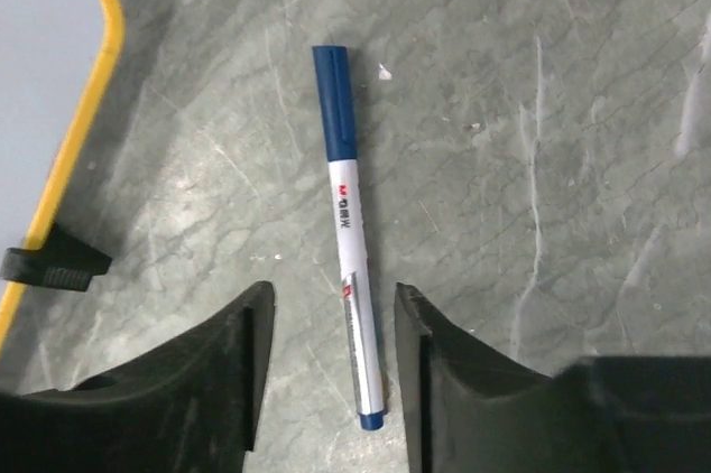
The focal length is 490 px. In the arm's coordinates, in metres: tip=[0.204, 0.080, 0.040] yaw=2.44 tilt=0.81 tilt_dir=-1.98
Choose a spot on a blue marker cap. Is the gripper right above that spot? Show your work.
Blue marker cap: pixel (330, 57)
Spot straight below the gripper: (363, 280)
Gap right in the image ≈ -0.010 m
Gap up in the image ≈ 0.078 m
Image right, in the arm's axes = (cos(yaw), sin(yaw)) = (cos(2.44), sin(2.44)) = (-0.764, 0.645)
Image up, in the arm's axes = (-sin(yaw), cos(yaw)) = (-0.645, -0.764)
Move = gap right * image right + gap up * image up = -0.010 * (-0.764, 0.645) + 0.078 * (-0.645, -0.764) = (-0.043, -0.066) m
Target = tip + move = (0.204, 0.080) + (-0.043, -0.066) = (0.161, 0.014) m
Length of the move = sqrt((-0.043)^2 + (-0.066)^2) = 0.079 m
Lined up (within 0.02 m)? 0.079 >= 0.02, so no
